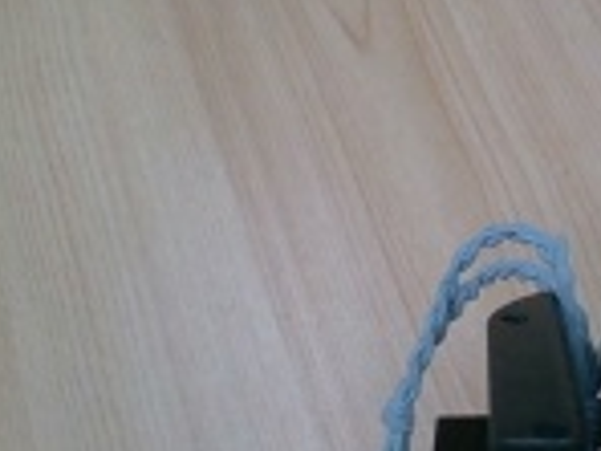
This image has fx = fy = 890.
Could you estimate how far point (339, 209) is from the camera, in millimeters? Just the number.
205
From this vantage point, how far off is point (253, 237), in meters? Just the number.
0.210
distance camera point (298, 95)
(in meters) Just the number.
0.221
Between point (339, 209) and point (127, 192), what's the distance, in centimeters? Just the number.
5.4
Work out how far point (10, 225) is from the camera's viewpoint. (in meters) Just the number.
0.238
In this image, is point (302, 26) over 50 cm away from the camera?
No.
